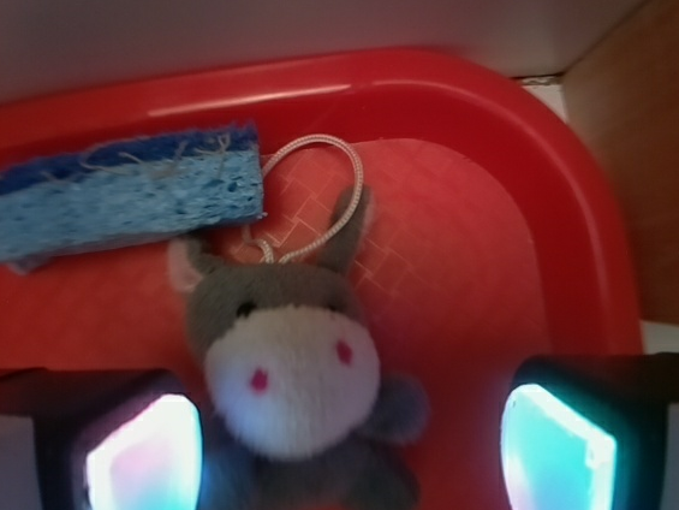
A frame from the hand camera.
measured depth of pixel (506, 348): 10.7 cm
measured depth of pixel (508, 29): 9.5 cm
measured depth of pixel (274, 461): 7.2 cm
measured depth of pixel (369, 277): 10.6 cm
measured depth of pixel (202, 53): 8.9 cm
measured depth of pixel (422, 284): 10.6 cm
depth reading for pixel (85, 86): 9.2 cm
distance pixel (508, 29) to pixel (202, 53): 7.5 cm
